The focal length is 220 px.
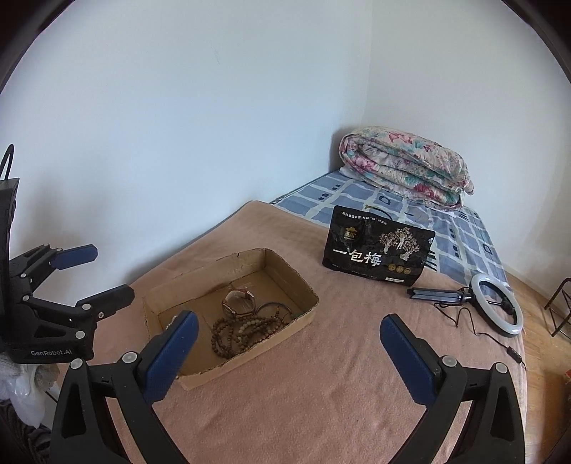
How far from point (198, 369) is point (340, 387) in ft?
0.712

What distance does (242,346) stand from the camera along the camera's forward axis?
0.318 meters

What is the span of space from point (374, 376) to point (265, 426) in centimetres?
18.8

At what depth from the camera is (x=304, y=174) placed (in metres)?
0.937

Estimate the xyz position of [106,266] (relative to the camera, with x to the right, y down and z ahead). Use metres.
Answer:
(-0.375, 0.038, 0.338)

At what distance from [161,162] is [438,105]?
1.596m

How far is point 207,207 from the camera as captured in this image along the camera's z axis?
544 mm

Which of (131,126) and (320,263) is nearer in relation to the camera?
(131,126)

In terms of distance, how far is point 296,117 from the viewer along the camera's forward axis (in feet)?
2.289

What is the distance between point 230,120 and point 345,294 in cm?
49.7

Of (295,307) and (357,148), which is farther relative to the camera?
(357,148)

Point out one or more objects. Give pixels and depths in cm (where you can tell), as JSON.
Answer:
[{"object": "box", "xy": [286, 336]}, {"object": "watch", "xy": [240, 303], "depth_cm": 38.5}]

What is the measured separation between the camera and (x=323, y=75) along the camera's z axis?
700 millimetres

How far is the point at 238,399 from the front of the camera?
0.254 metres

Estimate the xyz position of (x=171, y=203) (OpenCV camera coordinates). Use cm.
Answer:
(-26.2, -10.1, 44.2)

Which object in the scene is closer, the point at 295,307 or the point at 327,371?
the point at 327,371

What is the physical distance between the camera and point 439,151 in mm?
801

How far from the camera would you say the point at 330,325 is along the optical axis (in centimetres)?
37.7
